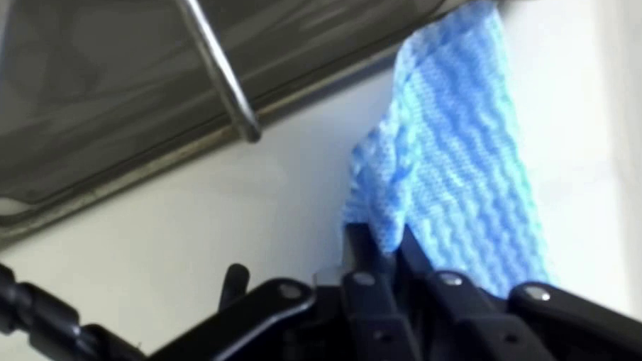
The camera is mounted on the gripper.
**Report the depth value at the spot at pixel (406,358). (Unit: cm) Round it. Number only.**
9

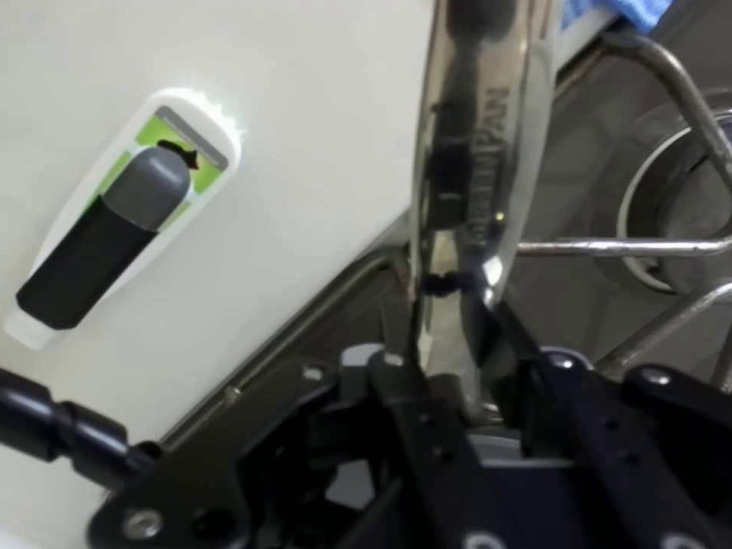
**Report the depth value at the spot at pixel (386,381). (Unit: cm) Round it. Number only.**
12

